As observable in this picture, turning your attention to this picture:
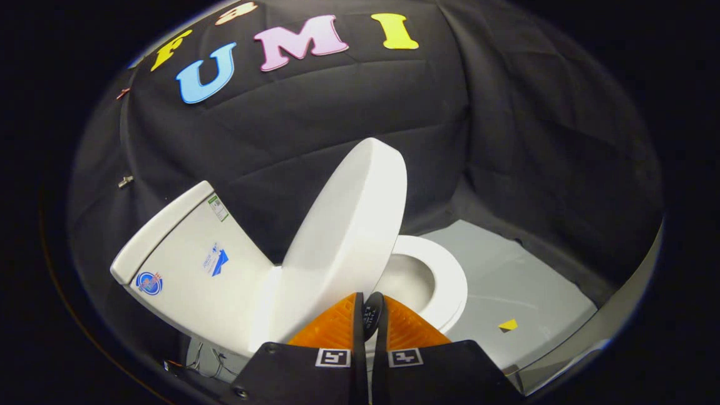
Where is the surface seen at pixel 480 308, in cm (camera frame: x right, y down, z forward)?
(37.7, 37.8, 48.1)

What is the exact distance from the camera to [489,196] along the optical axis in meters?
0.898

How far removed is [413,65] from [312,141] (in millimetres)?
567

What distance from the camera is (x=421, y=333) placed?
0.082 m

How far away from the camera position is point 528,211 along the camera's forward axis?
27.15 inches

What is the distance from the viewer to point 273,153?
28.23 inches

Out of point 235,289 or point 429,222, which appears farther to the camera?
point 429,222

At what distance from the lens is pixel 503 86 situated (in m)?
0.566

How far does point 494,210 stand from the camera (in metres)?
0.889

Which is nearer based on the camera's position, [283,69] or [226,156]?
[283,69]

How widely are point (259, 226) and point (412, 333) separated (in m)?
0.896

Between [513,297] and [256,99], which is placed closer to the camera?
[513,297]

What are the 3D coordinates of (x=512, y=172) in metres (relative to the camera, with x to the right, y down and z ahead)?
(0.672, -0.166, 0.722)

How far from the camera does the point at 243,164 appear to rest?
2.304ft

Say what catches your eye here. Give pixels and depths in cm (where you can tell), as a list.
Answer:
- lid [346,230]
- seat [449,280]
- grey floor panel [515,274]: 54.7 cm
- small yellow marker [508,324]: 38.7 cm

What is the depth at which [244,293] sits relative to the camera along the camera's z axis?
348 mm

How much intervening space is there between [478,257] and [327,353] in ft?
2.646

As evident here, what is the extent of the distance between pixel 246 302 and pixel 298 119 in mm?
684
